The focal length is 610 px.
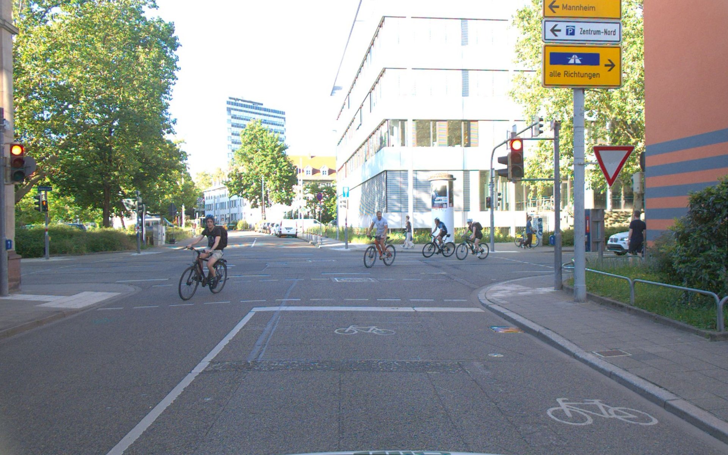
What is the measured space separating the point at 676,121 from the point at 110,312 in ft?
46.9

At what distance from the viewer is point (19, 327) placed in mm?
9666

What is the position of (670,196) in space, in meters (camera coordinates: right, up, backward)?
(8.00, 0.69, -16.27)

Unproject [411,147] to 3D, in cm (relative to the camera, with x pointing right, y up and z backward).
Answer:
(298, 516, -4330)

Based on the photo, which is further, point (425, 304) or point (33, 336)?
point (425, 304)

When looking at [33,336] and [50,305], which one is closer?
[33,336]

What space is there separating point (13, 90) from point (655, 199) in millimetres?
16730

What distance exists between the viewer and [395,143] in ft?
157

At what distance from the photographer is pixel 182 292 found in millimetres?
14871

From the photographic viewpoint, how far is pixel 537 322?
948cm

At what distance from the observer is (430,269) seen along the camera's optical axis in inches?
785

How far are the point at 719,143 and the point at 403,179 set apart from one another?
110 feet

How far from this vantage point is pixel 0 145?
13966 millimetres

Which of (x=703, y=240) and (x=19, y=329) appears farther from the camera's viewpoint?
(x=19, y=329)

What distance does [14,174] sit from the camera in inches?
531

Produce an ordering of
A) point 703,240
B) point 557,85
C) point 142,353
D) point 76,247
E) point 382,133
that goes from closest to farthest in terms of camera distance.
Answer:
point 142,353
point 703,240
point 557,85
point 76,247
point 382,133

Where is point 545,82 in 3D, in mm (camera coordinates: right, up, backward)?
(3104, 2382, -10795)

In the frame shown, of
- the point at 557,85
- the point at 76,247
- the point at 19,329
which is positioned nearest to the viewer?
the point at 19,329

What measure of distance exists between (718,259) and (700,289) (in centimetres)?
100

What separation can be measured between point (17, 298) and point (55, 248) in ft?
70.6

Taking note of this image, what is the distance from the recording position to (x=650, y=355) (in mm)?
7082

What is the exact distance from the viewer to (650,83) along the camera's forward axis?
56.0ft

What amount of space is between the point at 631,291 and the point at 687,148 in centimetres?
678
